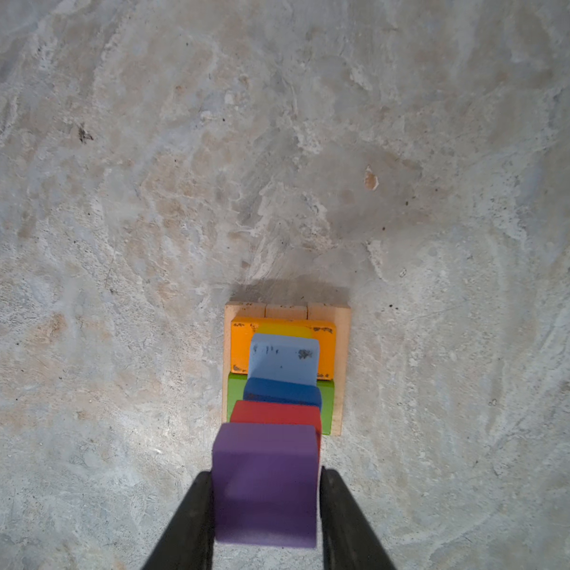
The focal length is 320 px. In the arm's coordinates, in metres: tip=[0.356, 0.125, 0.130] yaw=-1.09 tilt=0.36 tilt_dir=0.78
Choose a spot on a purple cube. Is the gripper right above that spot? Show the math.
Purple cube: pixel (265, 483)
Where the gripper would land: (263, 491)
Error right in the picture ≈ 0.001 m
Error up in the picture ≈ 0.006 m
Picture right, in the arm's axes = (cos(yaw), sin(yaw)) = (cos(-1.09), sin(-1.09)) = (0.462, -0.887)
Picture up, in the arm's axes = (-sin(yaw), cos(yaw)) = (0.887, 0.462)
Move = error right · picture right + error up · picture up = 0.001 · (0.462, -0.887) + 0.006 · (0.887, 0.462) = (0.006, 0.002) m
New position = tip + move = (0.356, 0.125) + (0.006, 0.002) = (0.362, 0.127) m
Length of the move = √(0.006² + 0.002²) = 0.006 m
Lined up (within 0.02 m)? 0.006 < 0.02, so yes
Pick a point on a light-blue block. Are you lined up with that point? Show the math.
Light-blue block: pixel (284, 357)
Where the gripper would land: (263, 491)
Error right in the picture ≈ 0.004 m
Error up in the picture ≈ 0.027 m
Picture right, in the arm's axes = (cos(yaw), sin(yaw)) = (cos(-1.09), sin(-1.09)) = (0.462, -0.887)
Picture up, in the arm's axes = (-sin(yaw), cos(yaw)) = (0.887, 0.462)
Move = error right · picture right + error up · picture up = 0.004 · (0.462, -0.887) + 0.027 · (0.887, 0.462) = (0.026, 0.009) m
New position = tip + move = (0.356, 0.125) + (0.026, 0.009) = (0.382, 0.134) m
Length of the move = √(0.026² + 0.009²) = 0.028 m
Lined up (within 0.02 m)? 0.028 ≥ 0.02, so no
